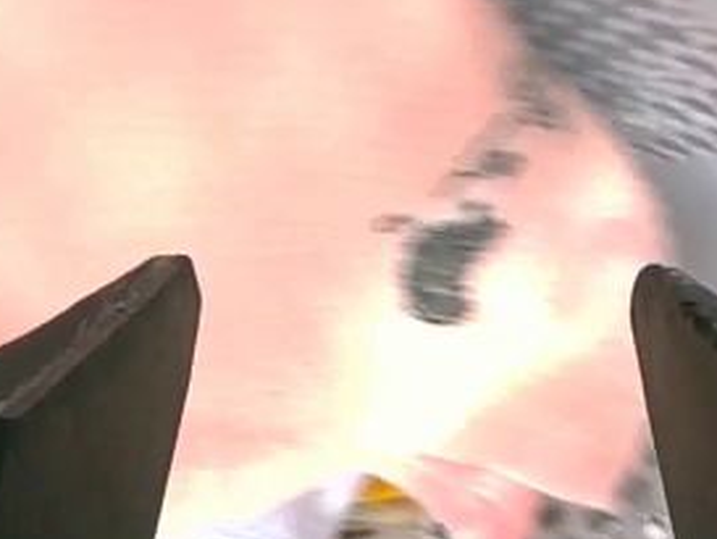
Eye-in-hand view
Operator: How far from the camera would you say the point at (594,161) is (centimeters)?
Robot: Relative to the camera, the point at (594,161) sits at a depth of 23.4 centimetres.
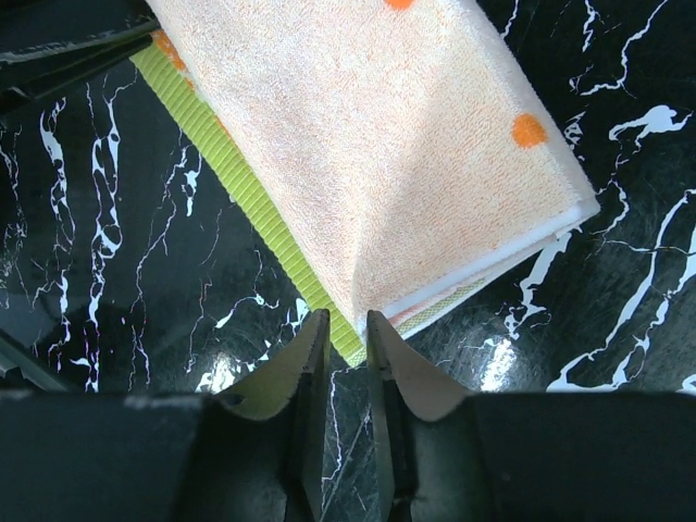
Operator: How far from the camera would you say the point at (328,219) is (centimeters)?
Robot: Relative to the camera, the point at (328,219) sits at a depth of 17.7 centimetres.
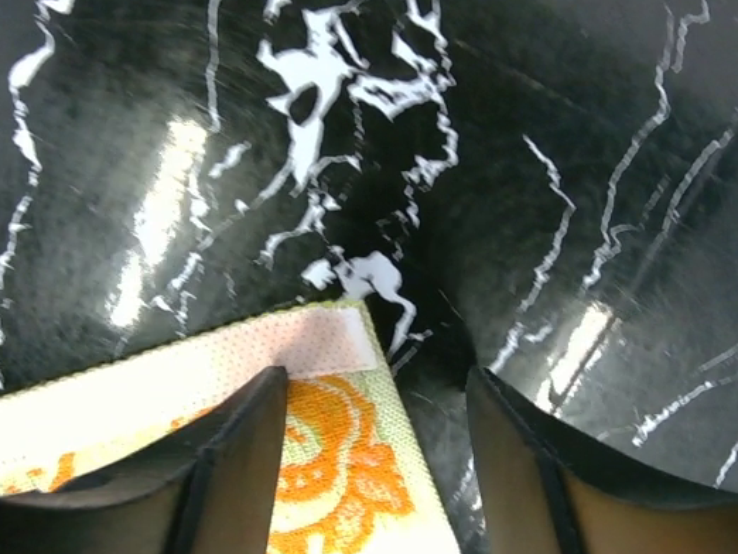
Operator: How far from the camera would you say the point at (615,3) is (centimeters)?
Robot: Relative to the camera, the point at (615,3) sits at a depth of 12.6 centimetres.
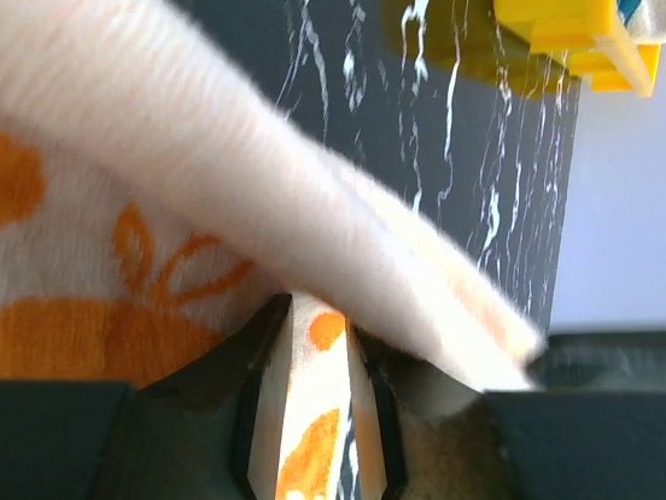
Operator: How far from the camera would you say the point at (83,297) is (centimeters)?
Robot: Relative to the camera, the point at (83,297) sits at a depth of 9.9 centimetres.
